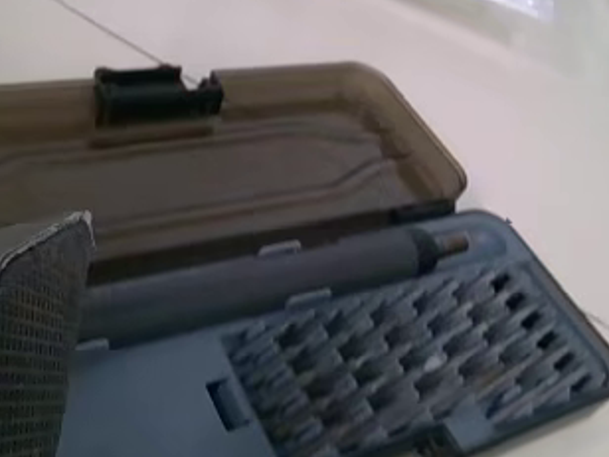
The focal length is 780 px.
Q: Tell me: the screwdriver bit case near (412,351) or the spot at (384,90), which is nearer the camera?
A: the screwdriver bit case near (412,351)
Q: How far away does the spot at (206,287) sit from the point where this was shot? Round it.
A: roughly 0.22 m
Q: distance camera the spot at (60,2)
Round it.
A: roughly 0.33 m
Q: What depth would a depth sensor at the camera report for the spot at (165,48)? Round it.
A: roughly 0.34 m
